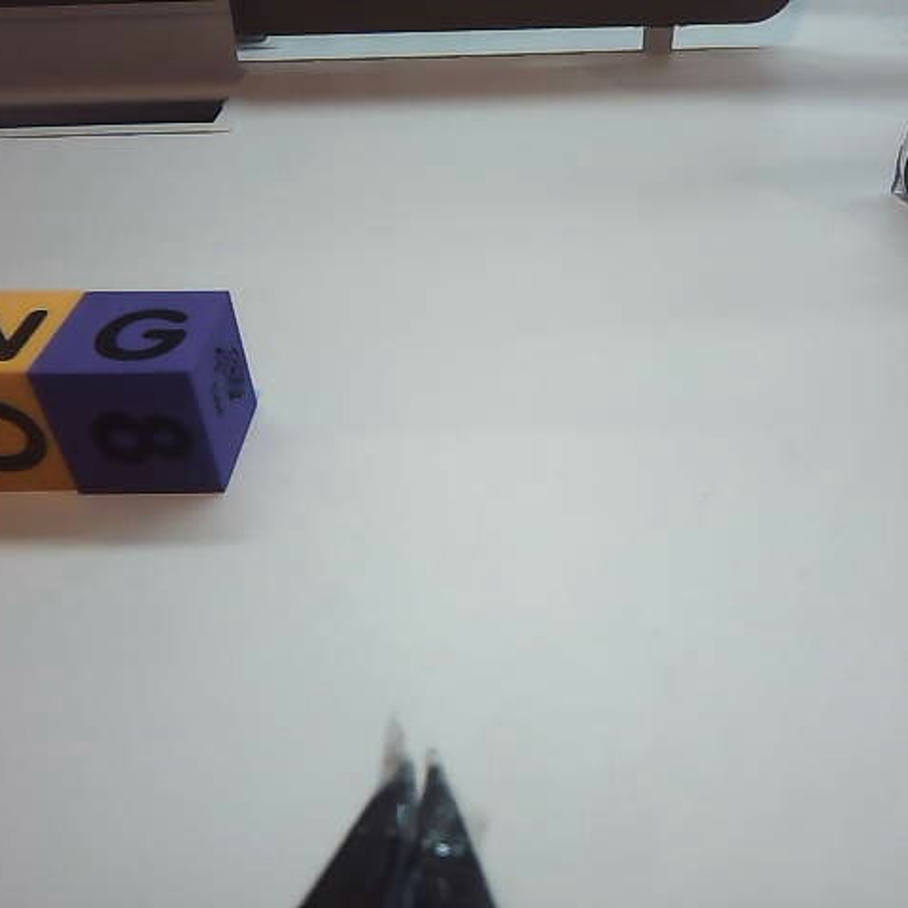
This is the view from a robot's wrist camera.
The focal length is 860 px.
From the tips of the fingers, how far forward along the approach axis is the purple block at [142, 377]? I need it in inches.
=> ~6.9 inches
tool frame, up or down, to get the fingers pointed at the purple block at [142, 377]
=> down
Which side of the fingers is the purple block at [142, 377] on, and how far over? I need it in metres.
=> left 0.105 metres
